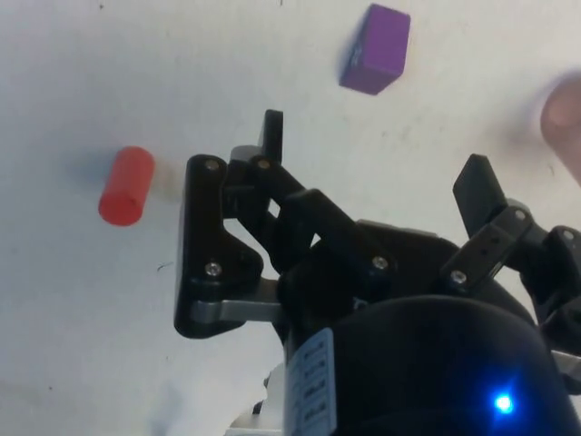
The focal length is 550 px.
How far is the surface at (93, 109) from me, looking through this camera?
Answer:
0.390 m.
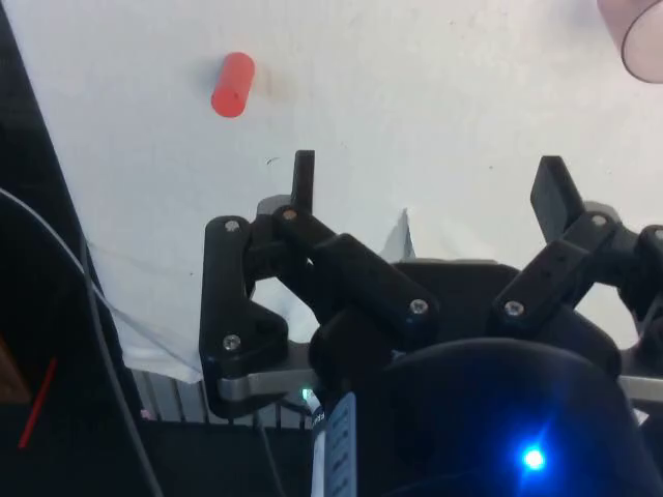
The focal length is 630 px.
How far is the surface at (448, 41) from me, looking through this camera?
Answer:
0.543 m.
